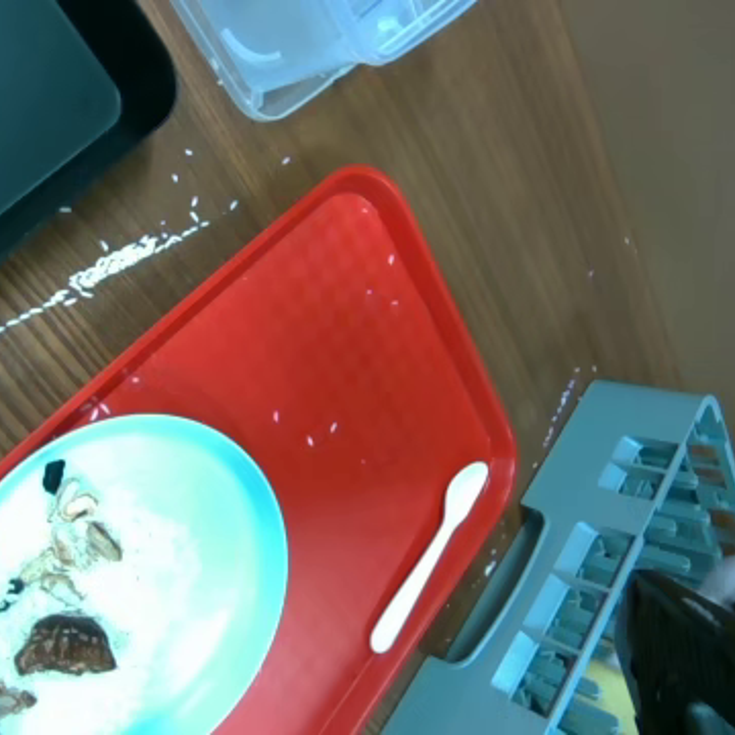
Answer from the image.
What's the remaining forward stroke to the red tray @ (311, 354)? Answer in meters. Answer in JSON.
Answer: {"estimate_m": 0.300}
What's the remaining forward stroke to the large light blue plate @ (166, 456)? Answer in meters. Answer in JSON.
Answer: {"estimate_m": 0.216}
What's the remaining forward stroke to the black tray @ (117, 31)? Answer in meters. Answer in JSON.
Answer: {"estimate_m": 0.265}
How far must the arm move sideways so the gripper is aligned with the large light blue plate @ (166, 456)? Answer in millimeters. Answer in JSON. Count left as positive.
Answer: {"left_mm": 69}
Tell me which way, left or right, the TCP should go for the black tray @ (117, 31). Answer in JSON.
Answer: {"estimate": "left"}
